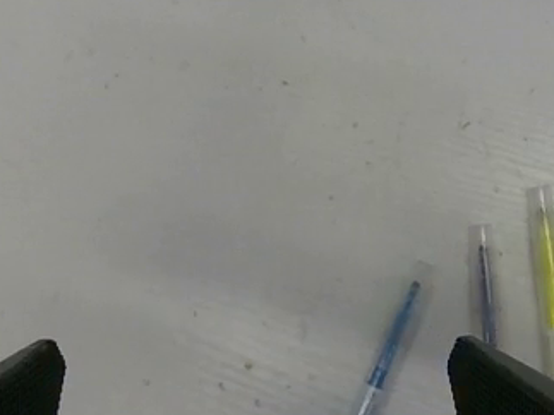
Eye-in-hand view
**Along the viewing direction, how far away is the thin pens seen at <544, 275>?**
9.9 inches

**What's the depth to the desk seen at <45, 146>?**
12.8 inches

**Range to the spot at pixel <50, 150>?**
12.7 inches

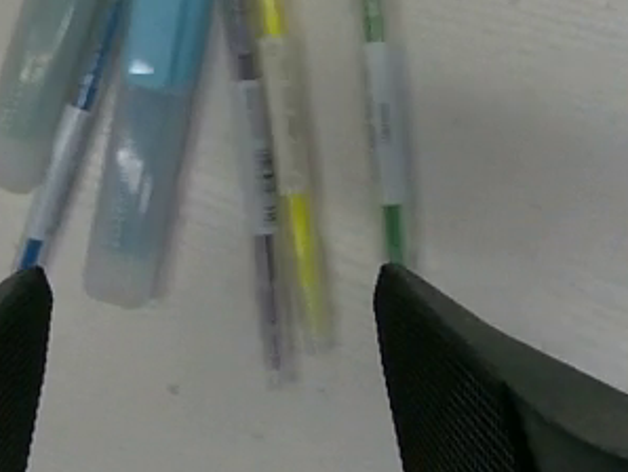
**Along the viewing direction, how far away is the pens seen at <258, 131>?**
10.0 inches

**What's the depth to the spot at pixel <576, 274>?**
10.0 inches

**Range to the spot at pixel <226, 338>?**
10.9 inches

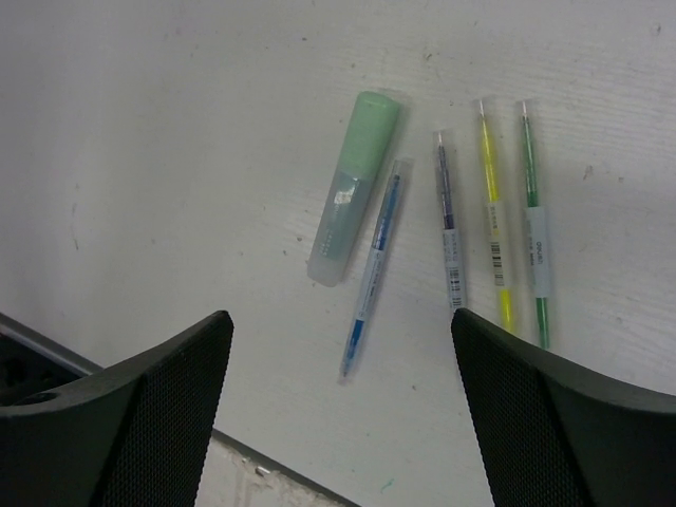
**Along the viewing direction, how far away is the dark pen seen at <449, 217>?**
9.1 inches

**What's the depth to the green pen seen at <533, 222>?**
8.4 inches

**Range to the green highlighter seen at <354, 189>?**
9.5 inches

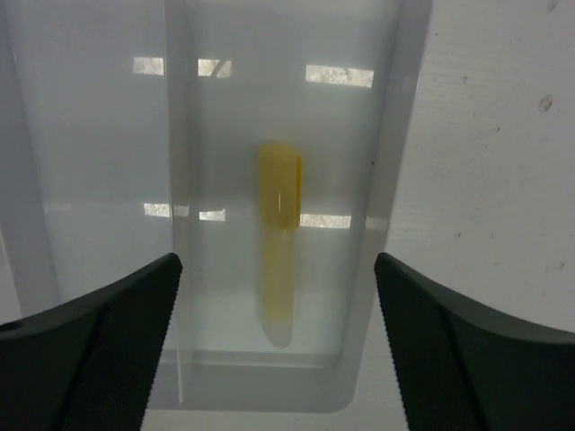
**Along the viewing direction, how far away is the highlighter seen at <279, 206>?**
7.1 inches

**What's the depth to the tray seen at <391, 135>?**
7.2 inches

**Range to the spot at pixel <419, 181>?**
7.6 inches

